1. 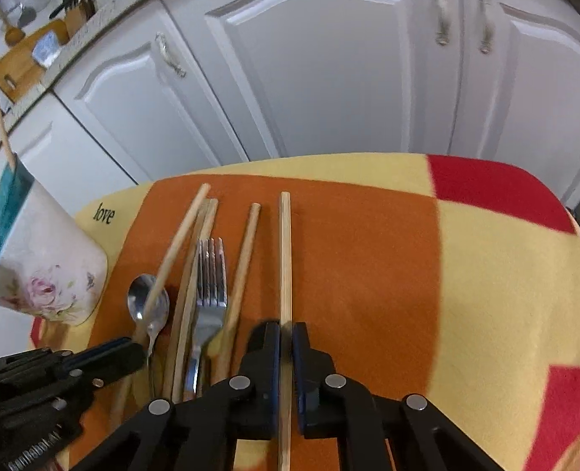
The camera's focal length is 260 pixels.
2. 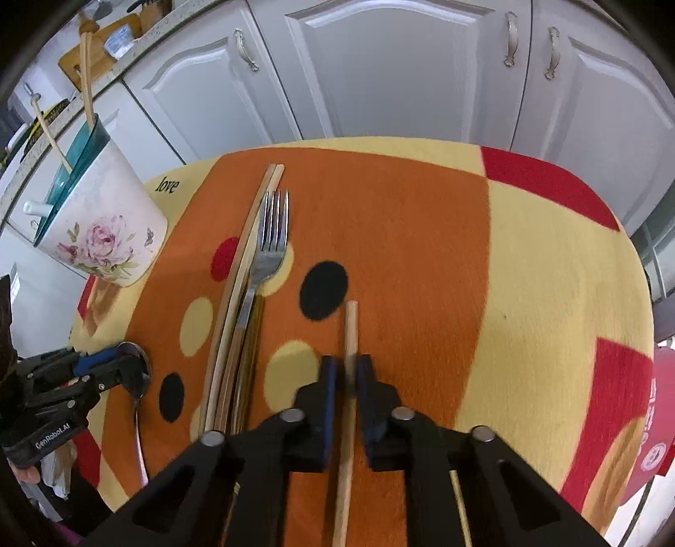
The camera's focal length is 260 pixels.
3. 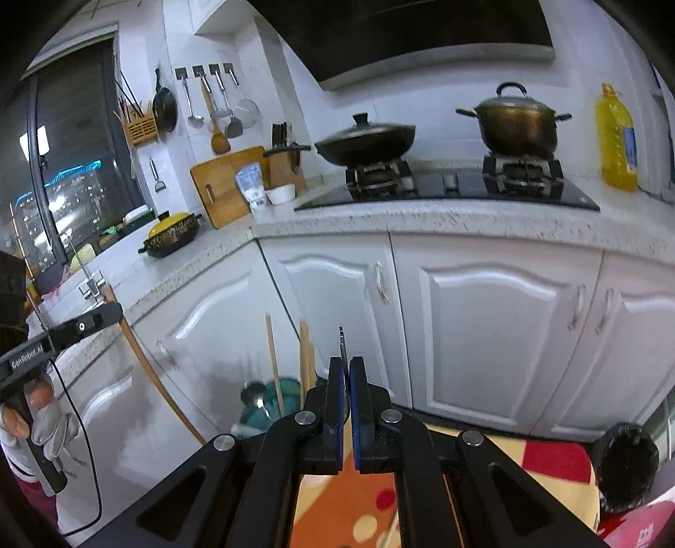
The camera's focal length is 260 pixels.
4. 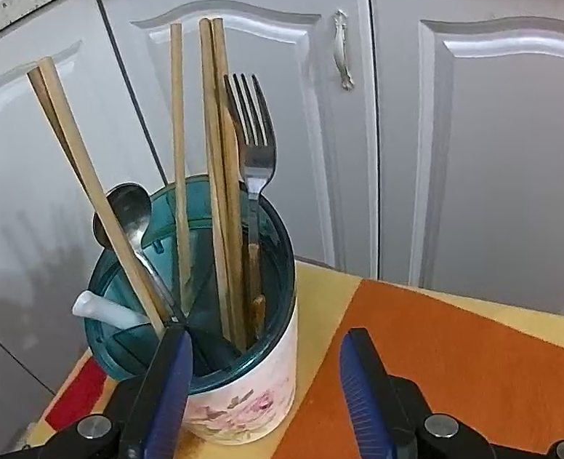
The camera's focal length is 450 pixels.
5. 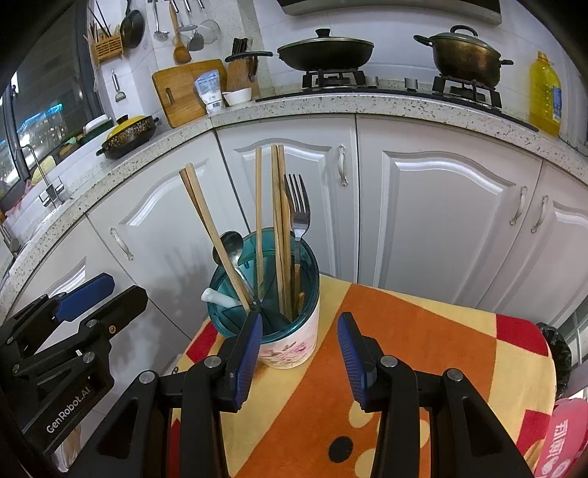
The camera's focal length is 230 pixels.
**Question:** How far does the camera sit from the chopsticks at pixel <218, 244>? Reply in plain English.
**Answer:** Maybe 20 centimetres.

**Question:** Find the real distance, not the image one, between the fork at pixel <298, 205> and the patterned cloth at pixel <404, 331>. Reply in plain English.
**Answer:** ~22 centimetres

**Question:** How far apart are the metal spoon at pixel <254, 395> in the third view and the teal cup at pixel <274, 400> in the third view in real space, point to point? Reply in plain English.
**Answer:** About 4 centimetres, straight-line.

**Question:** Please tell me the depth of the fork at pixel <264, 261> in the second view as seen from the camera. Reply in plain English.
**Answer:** I'd estimate 16 centimetres.

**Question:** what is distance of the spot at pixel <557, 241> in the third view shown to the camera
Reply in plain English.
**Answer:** It's roughly 32 centimetres from the lens.

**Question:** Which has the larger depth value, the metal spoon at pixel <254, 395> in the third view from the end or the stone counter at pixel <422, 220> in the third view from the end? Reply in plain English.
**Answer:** The stone counter is the more distant one.

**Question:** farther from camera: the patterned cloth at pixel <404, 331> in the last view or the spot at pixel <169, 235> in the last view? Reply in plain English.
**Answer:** Farther: the spot at pixel <169, 235> in the last view

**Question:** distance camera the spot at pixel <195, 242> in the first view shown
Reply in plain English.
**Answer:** Close to 18 centimetres.

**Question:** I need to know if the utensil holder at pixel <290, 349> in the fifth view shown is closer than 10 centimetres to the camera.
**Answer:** Nope.

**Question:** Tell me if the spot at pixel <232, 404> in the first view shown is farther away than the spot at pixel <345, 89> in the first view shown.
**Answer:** Nope.

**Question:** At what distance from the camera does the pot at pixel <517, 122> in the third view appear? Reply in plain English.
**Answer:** 38 centimetres, roughly.

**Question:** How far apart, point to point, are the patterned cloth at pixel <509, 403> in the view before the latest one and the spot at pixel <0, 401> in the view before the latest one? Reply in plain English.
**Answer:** approx 76 centimetres

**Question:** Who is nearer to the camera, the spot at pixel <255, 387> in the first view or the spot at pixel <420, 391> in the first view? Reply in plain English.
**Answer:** The spot at pixel <255, 387> in the first view is nearer.

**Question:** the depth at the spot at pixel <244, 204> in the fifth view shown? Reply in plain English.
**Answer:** Looks like 81 centimetres.

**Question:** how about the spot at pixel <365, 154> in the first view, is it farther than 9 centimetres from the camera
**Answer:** Yep.

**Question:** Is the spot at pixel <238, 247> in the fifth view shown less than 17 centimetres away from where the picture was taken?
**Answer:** Nope.

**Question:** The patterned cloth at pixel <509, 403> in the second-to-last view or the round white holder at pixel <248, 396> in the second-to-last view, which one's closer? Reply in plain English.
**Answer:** The closer one is the round white holder.

